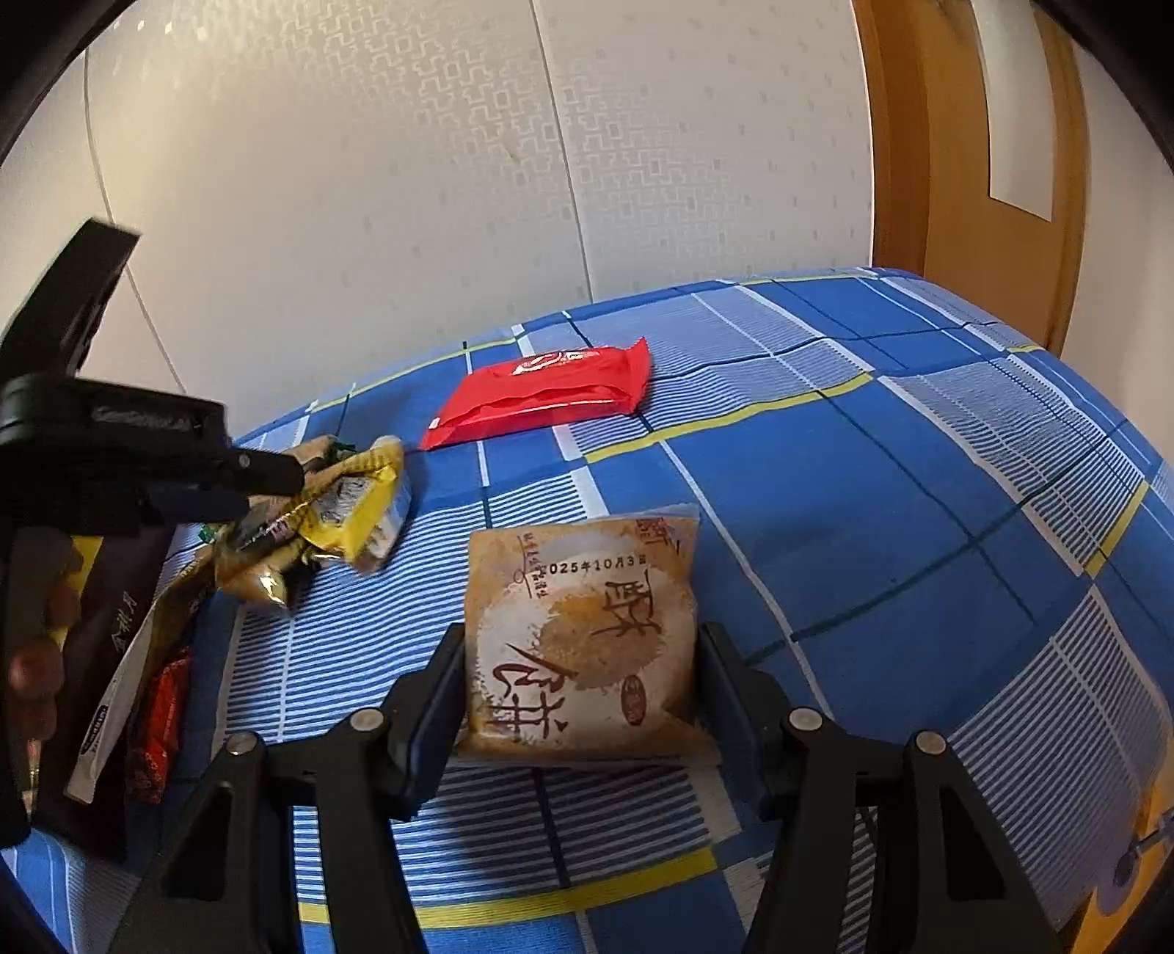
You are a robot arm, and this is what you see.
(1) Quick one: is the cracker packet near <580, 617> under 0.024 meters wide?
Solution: No.
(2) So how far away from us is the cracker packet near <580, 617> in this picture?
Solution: 11.0 centimeters.
